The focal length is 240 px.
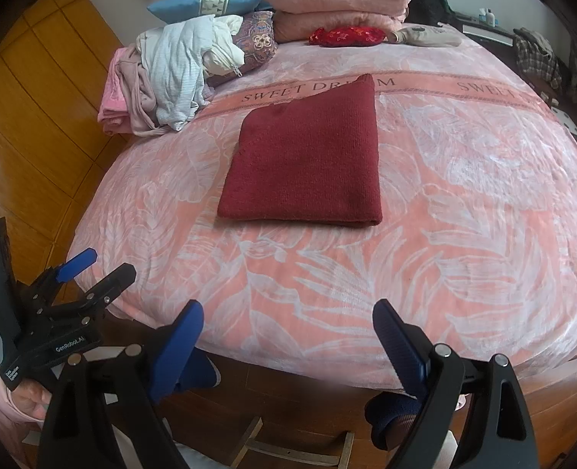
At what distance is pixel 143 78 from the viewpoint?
22.93 inches

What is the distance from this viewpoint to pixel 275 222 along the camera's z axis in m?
0.345

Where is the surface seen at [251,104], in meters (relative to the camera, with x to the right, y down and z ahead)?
(-0.101, -0.353, 0.561)

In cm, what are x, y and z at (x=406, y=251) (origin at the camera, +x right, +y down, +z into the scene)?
(14.1, 2.0, 25.4)

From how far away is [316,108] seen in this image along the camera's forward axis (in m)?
0.349

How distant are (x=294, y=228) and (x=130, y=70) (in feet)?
2.935

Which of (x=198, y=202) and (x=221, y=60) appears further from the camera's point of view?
(x=221, y=60)

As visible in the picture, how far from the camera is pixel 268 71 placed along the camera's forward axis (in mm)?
666

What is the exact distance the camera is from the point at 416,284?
0.756 feet

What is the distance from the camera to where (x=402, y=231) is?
27.0cm

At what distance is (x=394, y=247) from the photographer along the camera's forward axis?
263mm

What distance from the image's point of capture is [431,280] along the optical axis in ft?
0.741

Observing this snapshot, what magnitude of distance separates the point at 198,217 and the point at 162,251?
0.323 ft

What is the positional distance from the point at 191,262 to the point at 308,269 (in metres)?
0.196

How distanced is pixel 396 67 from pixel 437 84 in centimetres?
13.6

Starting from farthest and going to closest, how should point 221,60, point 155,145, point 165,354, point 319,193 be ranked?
point 155,145 > point 221,60 > point 319,193 > point 165,354

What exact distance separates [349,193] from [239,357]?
283 millimetres

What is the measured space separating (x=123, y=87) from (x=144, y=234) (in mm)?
669

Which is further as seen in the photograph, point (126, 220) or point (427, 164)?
point (126, 220)

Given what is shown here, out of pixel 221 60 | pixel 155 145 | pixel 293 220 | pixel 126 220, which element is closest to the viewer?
pixel 293 220

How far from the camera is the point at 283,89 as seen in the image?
552mm

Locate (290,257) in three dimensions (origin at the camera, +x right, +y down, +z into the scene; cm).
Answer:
(0.3, 3.0, 30.7)
